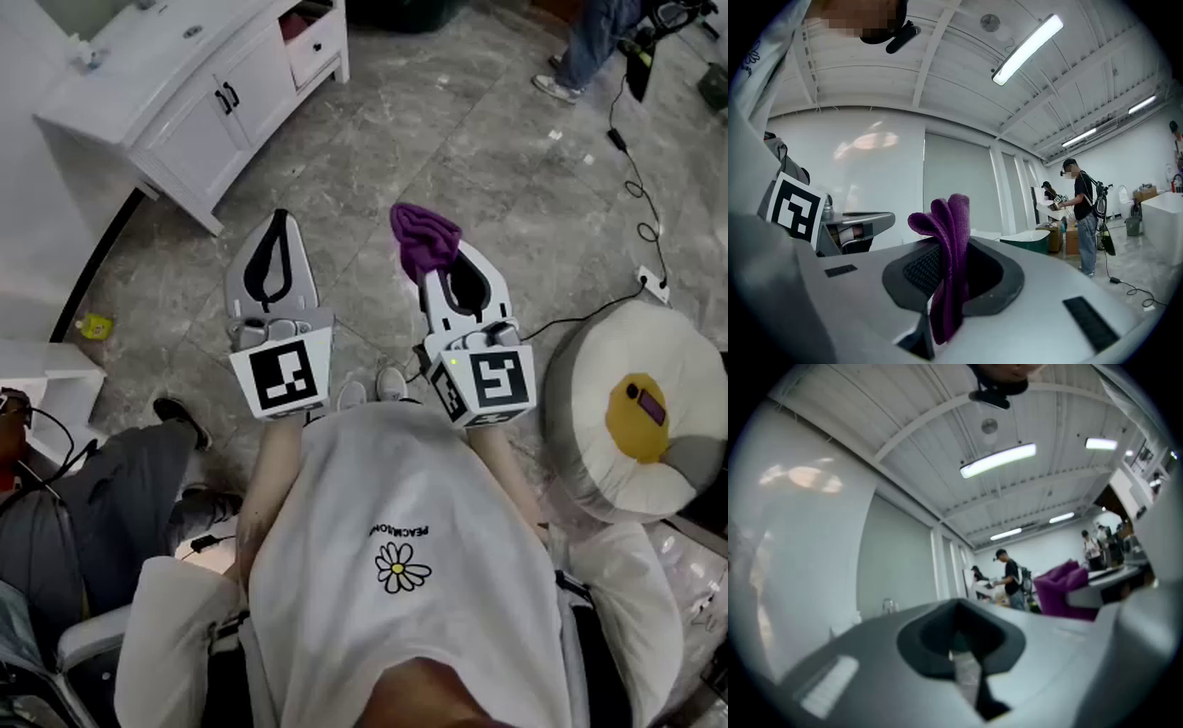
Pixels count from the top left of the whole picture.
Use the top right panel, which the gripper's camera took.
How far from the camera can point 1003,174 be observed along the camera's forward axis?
7.427 feet

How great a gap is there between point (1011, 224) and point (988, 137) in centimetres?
197.2

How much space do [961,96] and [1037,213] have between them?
11.748 feet

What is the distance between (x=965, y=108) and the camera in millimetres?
1816

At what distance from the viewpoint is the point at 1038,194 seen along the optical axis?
116.71 inches

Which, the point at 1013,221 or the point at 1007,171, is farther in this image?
the point at 1007,171

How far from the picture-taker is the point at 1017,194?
2569 mm

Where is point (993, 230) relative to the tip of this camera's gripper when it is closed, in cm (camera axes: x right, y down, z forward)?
(71.4, 87.4, 181.3)

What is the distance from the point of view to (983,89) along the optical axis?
1428 mm

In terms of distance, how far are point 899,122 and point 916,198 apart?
4.120ft

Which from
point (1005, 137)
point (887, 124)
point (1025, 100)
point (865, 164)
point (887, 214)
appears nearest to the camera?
point (887, 214)

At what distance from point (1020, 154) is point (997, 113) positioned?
1.555 meters

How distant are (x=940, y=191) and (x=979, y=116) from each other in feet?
5.600

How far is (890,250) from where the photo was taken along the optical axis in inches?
2.54

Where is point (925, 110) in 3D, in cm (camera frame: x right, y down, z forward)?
(-52.5, -121.2, 154.8)

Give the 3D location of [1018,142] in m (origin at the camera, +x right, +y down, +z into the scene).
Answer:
(1.745, -1.130, 2.671)

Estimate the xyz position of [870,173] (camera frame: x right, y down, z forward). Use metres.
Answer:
(-1.074, -0.111, 1.126)

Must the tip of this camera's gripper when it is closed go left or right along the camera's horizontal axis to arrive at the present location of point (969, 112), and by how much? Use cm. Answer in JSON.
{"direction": "right", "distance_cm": 26.6}

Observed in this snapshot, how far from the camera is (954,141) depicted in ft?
6.886

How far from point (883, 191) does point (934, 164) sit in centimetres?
89.1

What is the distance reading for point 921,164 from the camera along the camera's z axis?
58.39 inches

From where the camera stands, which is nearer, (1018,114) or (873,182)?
(873,182)

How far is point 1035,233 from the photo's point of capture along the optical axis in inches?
59.98

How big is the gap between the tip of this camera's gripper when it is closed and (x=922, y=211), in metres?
1.314

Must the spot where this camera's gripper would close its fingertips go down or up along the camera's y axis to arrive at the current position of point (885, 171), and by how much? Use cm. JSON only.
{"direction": "up", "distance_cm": 20.4}

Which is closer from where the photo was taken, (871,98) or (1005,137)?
(871,98)

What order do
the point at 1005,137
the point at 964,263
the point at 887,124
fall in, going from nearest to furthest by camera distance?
the point at 964,263
the point at 887,124
the point at 1005,137
